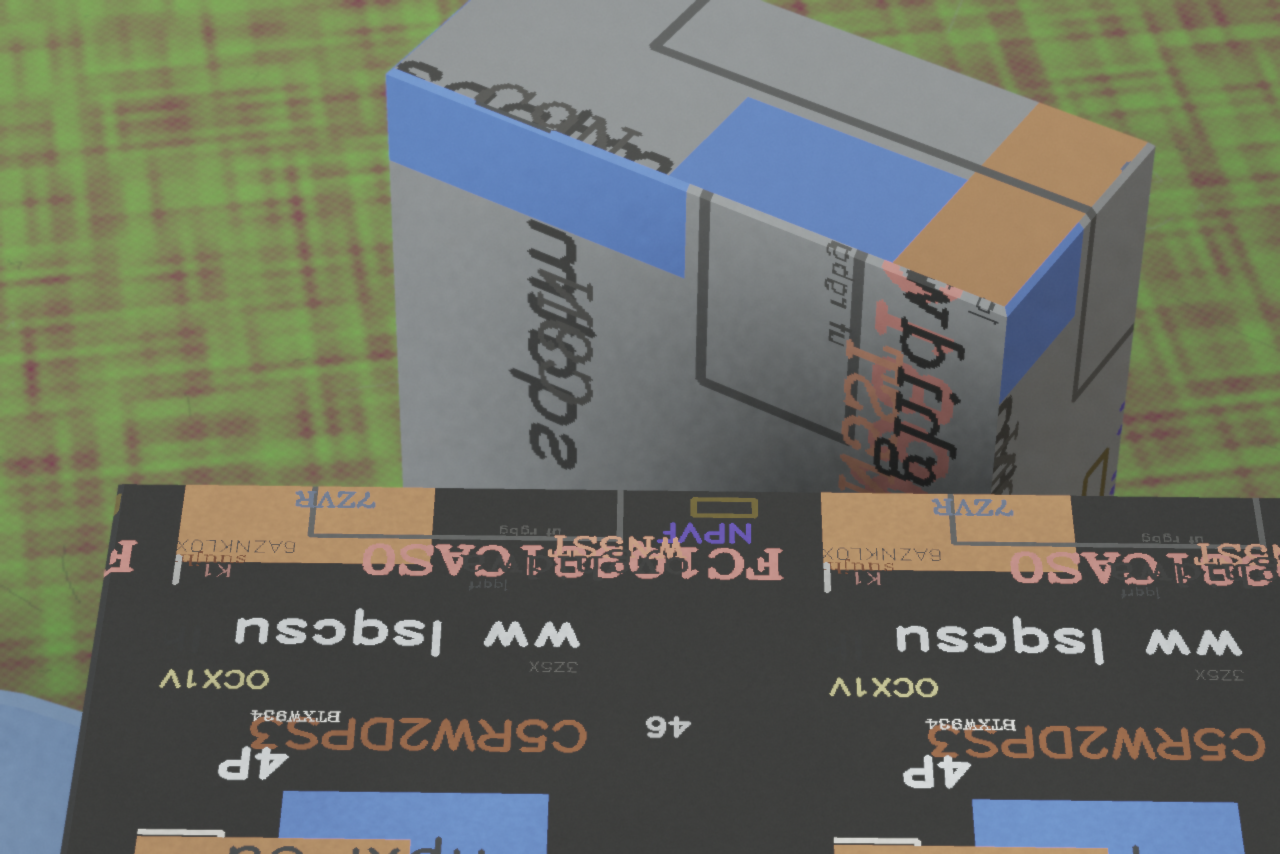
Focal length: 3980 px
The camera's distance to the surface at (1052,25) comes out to 32.9 inches.
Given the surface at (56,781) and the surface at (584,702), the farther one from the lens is the surface at (56,781).
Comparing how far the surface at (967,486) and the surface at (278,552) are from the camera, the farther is the surface at (967,486).
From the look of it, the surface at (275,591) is 15.8 inches from the camera.
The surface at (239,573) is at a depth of 15.9 inches.
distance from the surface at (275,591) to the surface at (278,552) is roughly 0.2 inches
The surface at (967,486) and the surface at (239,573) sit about 5.3 inches from each other.
